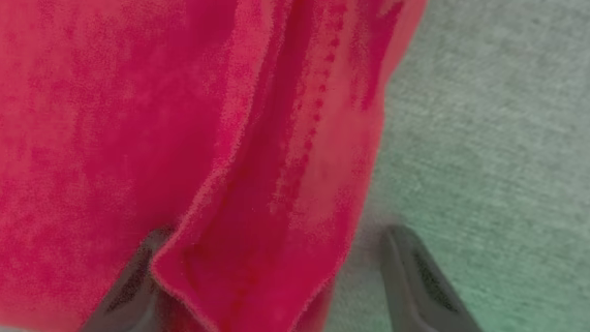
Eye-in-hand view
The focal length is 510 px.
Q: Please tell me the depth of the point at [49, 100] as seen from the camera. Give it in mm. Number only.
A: 90
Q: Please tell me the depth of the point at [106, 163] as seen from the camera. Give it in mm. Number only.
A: 91
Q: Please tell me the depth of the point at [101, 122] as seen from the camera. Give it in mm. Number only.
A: 91
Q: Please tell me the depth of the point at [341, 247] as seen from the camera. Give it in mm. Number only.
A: 90
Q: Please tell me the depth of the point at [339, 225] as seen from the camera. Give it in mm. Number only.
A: 91
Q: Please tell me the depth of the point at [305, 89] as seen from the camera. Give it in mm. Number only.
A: 89
